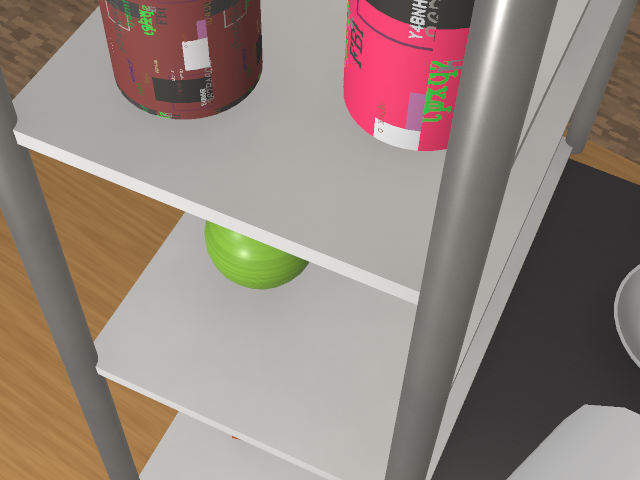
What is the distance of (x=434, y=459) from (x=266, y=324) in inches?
9.64

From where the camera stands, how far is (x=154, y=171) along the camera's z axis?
0.40 metres

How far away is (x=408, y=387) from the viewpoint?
1.352 ft

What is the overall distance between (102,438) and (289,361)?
0.505 feet

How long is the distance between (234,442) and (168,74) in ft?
1.48

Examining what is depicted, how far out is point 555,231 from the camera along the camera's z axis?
3.015 ft

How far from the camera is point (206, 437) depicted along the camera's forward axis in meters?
0.78

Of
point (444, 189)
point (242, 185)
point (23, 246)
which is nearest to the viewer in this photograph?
point (444, 189)

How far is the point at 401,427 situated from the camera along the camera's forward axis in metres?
0.44

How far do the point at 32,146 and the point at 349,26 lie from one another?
0.14 metres

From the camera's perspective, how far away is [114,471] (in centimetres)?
69.8

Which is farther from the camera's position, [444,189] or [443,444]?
[443,444]

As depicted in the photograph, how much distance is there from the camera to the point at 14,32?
2.06 m

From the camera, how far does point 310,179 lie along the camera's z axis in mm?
401

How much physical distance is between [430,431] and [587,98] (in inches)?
22.13

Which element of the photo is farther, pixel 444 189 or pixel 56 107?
pixel 56 107

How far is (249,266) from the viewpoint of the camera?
0.57 meters

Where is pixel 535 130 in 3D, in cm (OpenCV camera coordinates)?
(15.4, -7.8, 70.1)

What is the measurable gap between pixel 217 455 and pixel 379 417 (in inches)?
9.68

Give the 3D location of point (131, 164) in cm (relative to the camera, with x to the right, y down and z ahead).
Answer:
(-7.8, -3.1, 40.4)

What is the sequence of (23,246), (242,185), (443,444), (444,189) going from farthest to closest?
(443,444)
(23,246)
(242,185)
(444,189)

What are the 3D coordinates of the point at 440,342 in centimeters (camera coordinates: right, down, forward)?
(4.6, 3.9, 37.1)
